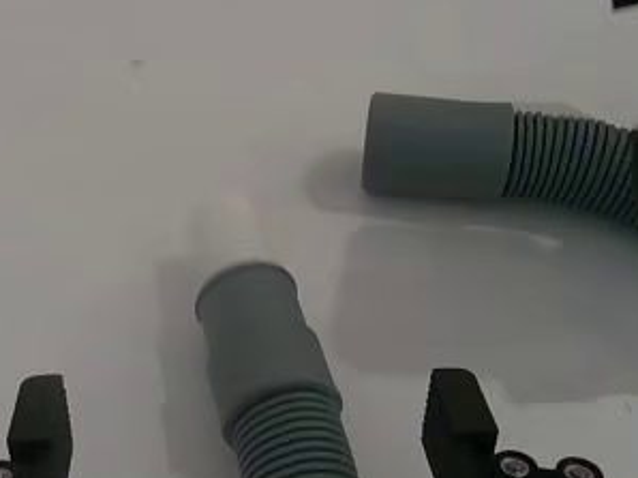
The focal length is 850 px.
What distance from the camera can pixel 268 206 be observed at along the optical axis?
0.700 ft

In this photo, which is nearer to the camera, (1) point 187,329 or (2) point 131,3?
(1) point 187,329

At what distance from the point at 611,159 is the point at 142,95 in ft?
0.407

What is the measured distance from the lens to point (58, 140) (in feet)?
0.717

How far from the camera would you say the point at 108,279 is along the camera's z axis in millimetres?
188

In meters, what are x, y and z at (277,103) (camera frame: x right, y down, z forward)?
(-0.013, -0.039, 0.246)

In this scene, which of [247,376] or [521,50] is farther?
[521,50]

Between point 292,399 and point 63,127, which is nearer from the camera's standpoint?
point 292,399

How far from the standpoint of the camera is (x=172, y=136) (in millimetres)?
228

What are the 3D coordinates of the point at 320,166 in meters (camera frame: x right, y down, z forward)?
(0.000, -0.019, 0.229)

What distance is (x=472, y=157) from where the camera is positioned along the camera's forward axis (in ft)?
0.687

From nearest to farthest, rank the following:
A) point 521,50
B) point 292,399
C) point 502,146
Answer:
point 292,399 < point 502,146 < point 521,50

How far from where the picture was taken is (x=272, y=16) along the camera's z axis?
282mm

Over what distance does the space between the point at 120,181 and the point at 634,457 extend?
5.26 inches

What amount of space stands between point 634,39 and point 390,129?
13.4 cm

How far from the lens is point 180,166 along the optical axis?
8.64 inches

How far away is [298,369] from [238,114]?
108 millimetres

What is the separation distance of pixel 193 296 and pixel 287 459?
5.9cm

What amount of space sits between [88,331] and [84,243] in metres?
0.027

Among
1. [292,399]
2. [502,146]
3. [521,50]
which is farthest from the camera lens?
[521,50]

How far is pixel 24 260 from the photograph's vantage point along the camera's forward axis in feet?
0.616

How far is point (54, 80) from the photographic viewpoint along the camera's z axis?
0.779 ft

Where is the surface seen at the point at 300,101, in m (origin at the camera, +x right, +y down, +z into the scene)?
(-0.006, -0.039, 0.249)
